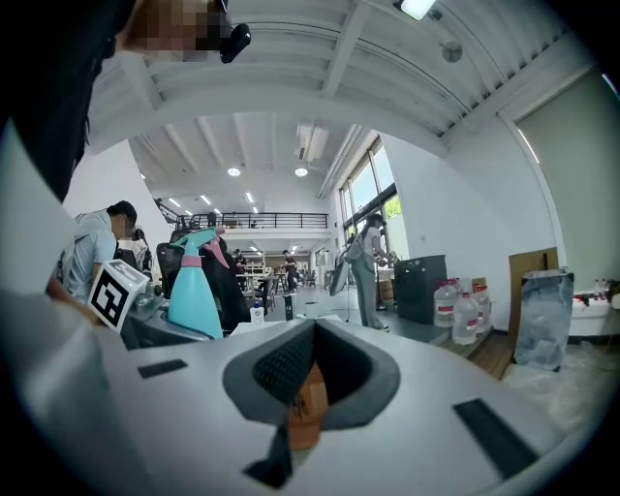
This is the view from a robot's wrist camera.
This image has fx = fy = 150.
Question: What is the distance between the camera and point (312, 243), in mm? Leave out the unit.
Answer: 7145

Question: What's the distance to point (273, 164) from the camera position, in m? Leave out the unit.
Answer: 6.068

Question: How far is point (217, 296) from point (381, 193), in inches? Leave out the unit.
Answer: 160.8

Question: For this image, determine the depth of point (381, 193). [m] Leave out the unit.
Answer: 3.608

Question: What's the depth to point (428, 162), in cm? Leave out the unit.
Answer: 195.1

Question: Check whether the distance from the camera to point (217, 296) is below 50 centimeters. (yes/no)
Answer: no

